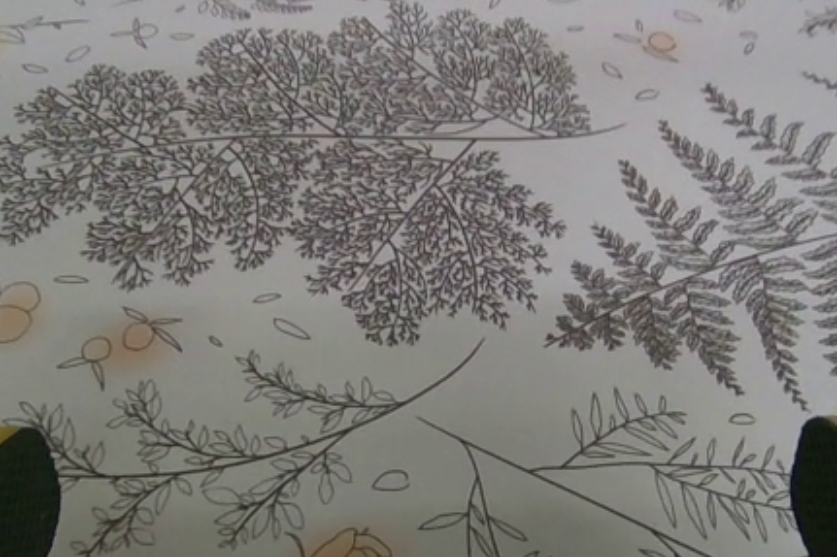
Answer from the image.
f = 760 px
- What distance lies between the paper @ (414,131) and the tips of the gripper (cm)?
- 11.5 cm
